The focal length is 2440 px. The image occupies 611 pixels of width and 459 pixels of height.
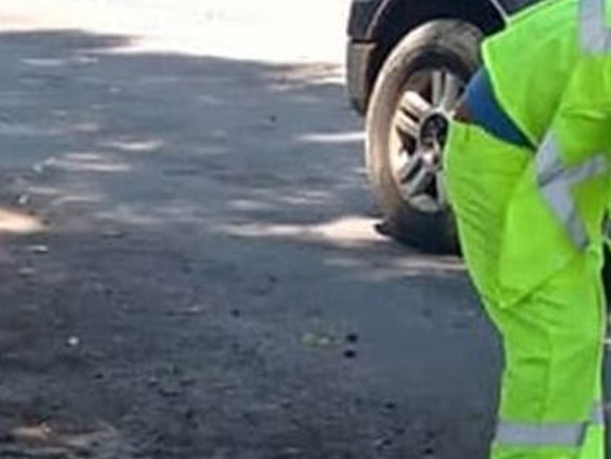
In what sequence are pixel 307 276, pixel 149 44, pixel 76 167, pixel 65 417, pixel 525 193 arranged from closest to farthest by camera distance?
pixel 525 193
pixel 65 417
pixel 307 276
pixel 76 167
pixel 149 44

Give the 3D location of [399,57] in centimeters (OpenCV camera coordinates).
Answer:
(34, -62, 878)

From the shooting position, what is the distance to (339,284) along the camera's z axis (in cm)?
823

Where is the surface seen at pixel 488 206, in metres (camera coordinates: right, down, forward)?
(0.39, -0.05, 5.23)

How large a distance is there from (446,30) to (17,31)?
779cm

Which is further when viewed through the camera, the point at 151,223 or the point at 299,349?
the point at 151,223

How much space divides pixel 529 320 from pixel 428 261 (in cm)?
351

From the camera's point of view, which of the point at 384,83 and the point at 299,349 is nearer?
the point at 299,349

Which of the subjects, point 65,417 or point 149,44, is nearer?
point 65,417

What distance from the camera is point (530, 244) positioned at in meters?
5.07

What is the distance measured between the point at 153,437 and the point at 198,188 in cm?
372

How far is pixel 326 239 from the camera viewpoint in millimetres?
9008

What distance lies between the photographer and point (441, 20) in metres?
8.70

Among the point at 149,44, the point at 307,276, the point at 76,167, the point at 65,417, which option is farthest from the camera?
the point at 149,44

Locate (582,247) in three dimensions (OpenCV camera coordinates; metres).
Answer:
(0.58, 0.04, 5.09)

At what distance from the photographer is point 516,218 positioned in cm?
509

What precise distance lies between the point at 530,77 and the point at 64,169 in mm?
5553

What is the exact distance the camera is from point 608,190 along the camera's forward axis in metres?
5.02

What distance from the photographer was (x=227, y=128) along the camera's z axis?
38.4 ft

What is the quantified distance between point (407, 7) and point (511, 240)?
3876mm

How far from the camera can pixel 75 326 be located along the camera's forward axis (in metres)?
7.50

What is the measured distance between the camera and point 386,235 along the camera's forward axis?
29.6 feet

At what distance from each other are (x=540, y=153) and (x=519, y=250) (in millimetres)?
208
